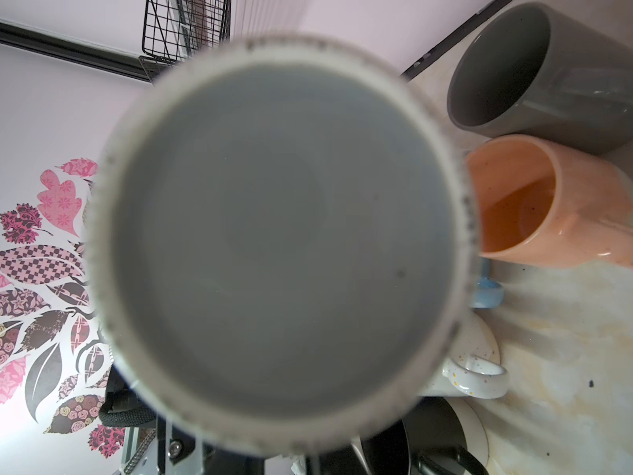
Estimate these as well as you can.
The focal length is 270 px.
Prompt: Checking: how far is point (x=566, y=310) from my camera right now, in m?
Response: 0.256 m

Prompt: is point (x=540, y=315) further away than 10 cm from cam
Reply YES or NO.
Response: YES

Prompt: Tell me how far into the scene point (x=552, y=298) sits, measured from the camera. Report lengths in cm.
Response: 26.6 cm

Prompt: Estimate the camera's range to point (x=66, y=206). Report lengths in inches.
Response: 21.5 in

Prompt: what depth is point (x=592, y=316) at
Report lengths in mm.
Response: 241 mm

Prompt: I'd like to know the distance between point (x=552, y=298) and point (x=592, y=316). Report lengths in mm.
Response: 27 mm

